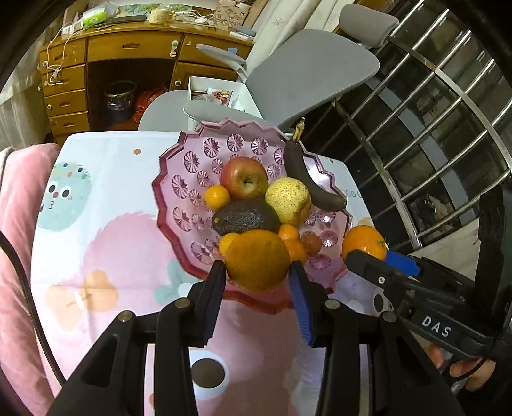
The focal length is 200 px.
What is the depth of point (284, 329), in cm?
23.3
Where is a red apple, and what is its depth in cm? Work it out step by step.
Position in the image: (244, 177)
Edges: (220, 177), (268, 177)
Apparent size = 268 − 220 = 48 px
True size ≈ 6.4 cm
Distance = focal length × true size / apparent size = 200 × 6.4 / 48 = 26.7 cm
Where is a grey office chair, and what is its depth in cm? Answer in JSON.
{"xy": [307, 73], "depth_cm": 46.8}
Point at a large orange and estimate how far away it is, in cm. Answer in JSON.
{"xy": [257, 259], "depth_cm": 10.6}
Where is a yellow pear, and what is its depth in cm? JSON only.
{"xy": [289, 199], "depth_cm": 24.9}
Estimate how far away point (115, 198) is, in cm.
21.9
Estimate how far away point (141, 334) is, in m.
0.063
